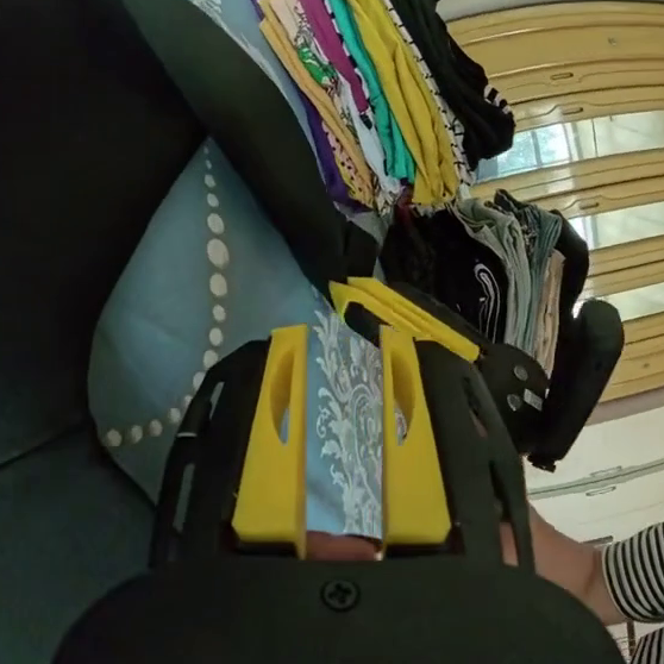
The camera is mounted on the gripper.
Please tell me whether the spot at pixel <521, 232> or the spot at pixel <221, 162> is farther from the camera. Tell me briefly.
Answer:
It would be the spot at pixel <521, 232>.
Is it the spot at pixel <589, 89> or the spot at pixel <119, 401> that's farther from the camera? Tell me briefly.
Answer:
That's the spot at pixel <589, 89>.
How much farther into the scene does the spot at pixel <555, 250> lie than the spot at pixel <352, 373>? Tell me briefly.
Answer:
168 mm more distance.
